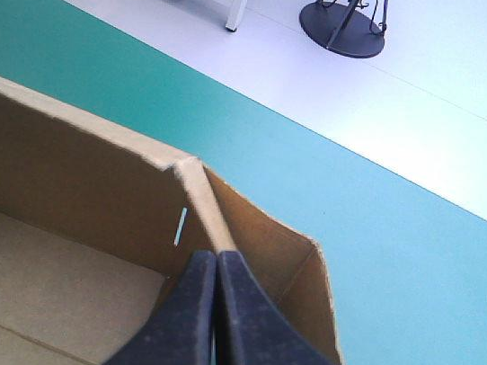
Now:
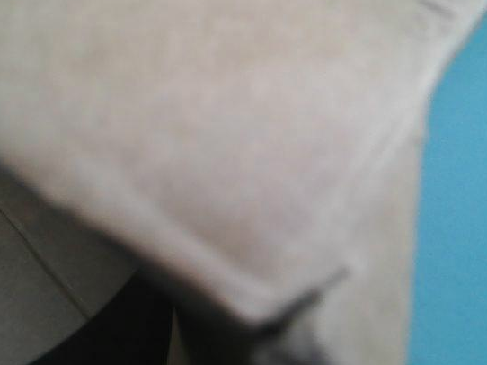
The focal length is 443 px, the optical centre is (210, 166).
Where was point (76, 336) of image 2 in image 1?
on the gripper
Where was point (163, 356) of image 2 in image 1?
on the gripper
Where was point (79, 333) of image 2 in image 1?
on the gripper
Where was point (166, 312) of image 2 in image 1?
on the gripper
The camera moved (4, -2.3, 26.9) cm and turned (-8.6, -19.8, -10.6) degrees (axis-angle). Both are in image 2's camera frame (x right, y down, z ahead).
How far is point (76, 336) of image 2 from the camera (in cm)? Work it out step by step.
Same point in image 1: it moves with the camera, so can't triangulate
Estimated depth ≈ 7.8 cm
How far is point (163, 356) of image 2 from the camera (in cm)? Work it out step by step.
Same point in image 1: it moves with the camera, so can't triangulate
Estimated depth ≈ 10.3 cm
